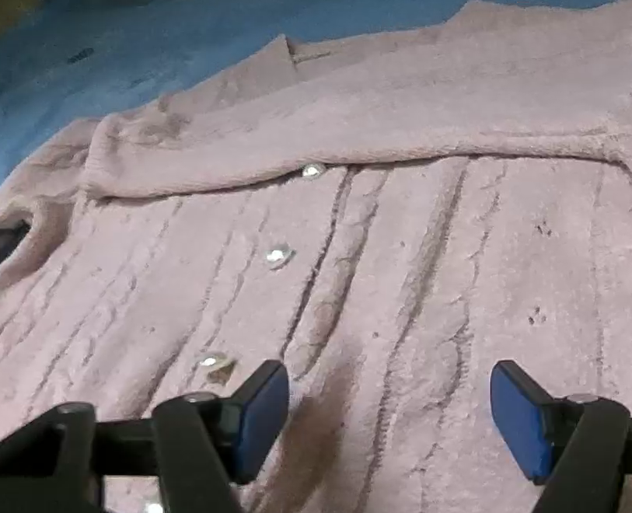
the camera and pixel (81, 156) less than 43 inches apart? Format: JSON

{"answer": true}

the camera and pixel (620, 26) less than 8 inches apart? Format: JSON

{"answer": false}

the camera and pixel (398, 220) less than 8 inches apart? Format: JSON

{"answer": false}

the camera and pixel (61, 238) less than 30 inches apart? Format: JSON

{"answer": true}

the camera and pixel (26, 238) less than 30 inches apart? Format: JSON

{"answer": true}

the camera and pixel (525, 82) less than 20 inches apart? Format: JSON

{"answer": true}

